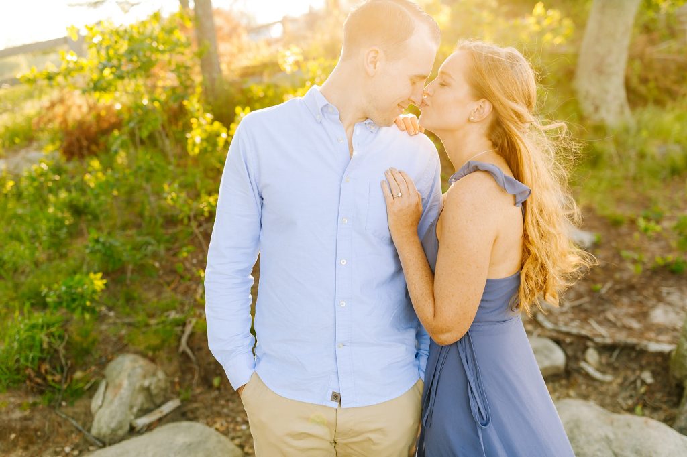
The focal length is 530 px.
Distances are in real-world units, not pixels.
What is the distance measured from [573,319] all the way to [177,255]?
364 cm

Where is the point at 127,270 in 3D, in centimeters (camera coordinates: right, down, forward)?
(-191, 37, 468)

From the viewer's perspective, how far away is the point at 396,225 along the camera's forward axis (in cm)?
207

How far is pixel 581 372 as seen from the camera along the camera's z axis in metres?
4.12

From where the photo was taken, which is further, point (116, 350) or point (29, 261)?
point (29, 261)

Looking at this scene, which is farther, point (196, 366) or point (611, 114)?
point (611, 114)

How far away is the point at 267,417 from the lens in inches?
82.8

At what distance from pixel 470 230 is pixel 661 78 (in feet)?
34.1

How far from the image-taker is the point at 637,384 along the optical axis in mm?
3949

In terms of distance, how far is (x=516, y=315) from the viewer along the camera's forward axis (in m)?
2.24

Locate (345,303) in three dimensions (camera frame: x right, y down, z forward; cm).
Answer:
(1, 29, 204)

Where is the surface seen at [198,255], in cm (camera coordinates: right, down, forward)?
(-133, 25, 486)

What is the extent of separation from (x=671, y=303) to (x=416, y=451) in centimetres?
367

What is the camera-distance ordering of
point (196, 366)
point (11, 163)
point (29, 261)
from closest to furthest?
point (196, 366) < point (29, 261) < point (11, 163)

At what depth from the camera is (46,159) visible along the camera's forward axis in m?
6.39

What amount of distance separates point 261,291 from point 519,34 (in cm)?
546

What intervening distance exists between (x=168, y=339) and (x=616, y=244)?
478cm

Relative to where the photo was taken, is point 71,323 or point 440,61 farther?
point 440,61

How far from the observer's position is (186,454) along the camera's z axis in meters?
3.03

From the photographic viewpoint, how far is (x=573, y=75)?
968 centimetres

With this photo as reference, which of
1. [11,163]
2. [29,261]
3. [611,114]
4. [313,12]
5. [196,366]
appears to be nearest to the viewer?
[196,366]

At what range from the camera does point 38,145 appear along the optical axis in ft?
25.6

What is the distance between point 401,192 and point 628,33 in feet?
28.6
